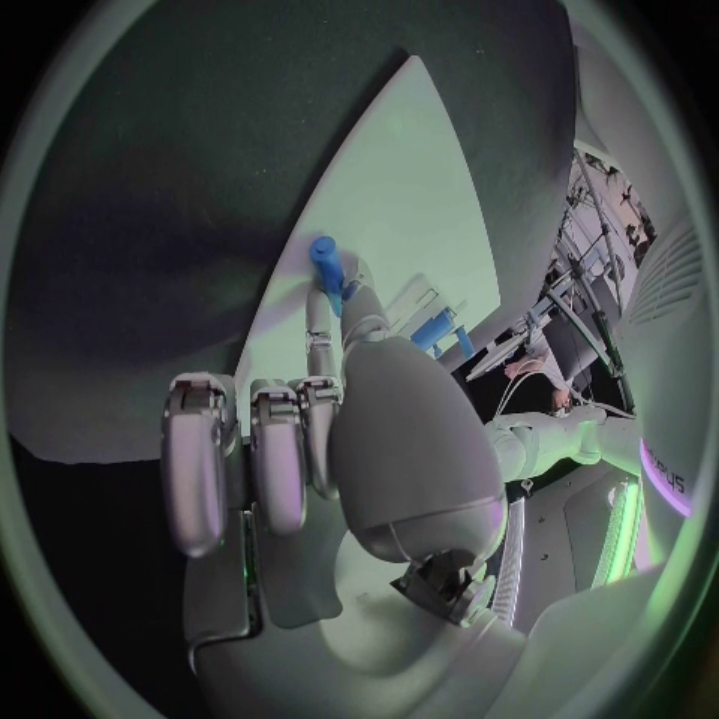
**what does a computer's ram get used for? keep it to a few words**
short-term working memory

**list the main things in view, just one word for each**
hand, cylinder, board, table, person

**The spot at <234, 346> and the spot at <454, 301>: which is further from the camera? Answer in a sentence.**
Of the spot at <234, 346> and the spot at <454, 301>, the one farther from the camera is the spot at <454, 301>.

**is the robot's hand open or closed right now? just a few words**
closed in a pinch

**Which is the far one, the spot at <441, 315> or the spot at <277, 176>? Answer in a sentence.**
Between the spot at <277, 176> and the spot at <441, 315>, the one that lies farther from the camera is the spot at <441, 315>.

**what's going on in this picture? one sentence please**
a grey robot hand is pinching a small blue cylinder over a pale board on a dark surface, with another blue piece lying nearby.

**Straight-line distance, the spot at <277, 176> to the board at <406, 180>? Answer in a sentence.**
Between the spot at <277, 176> and the board at <406, 180>, the distance is 6.5 centimeters.

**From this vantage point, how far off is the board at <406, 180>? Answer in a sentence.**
Looking through the camera, the board at <406, 180> is about 8.9 centimeters away.

